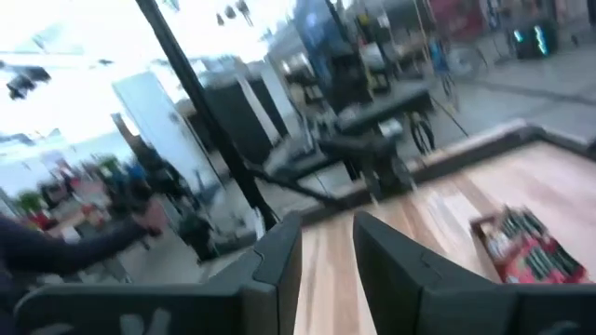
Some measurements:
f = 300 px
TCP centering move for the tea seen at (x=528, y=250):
right: 28 cm and down: 17 cm
